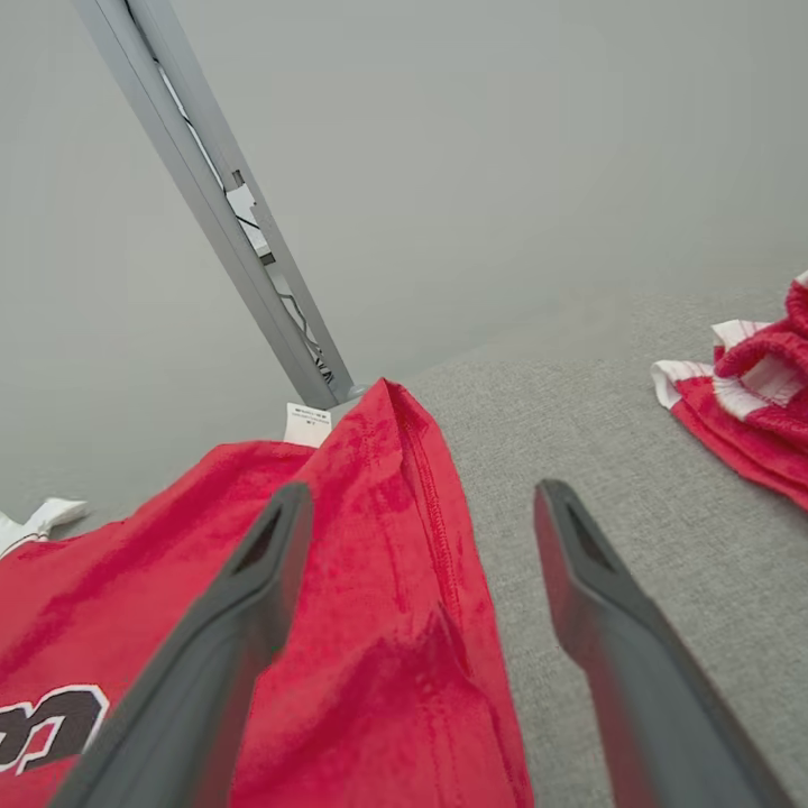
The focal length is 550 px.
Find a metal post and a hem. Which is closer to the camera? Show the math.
Metal post: pixel (226, 212), depth ~ 54.7 cm
Hem: pixel (415, 540), depth ~ 21.5 cm
Depths: 21.5 < 54.7
Closer to the camera: hem
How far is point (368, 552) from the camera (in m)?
0.221
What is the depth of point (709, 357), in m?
0.259
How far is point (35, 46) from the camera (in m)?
0.456
